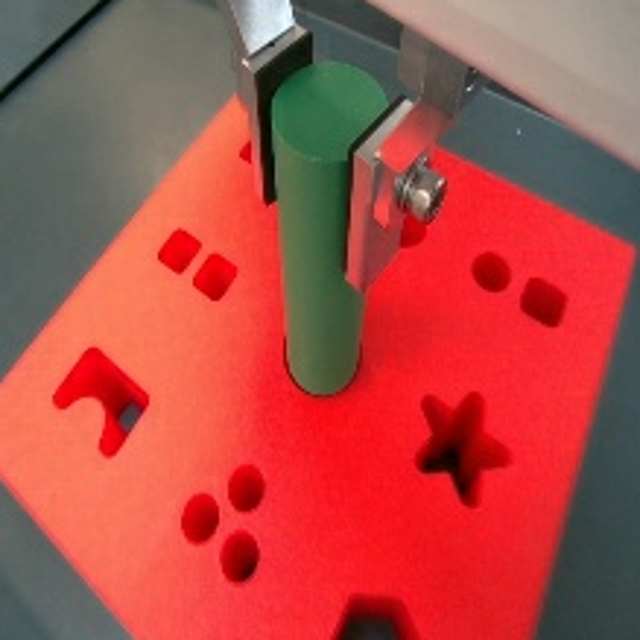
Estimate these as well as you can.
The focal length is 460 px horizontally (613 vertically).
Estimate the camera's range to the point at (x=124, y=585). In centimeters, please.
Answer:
About 16.9 cm
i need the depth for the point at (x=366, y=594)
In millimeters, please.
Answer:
About 167 mm
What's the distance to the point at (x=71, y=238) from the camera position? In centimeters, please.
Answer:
About 30.4 cm
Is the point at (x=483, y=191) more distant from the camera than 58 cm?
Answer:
No
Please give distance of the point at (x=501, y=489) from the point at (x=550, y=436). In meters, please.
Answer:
About 0.028 m
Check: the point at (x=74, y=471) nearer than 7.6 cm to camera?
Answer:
No
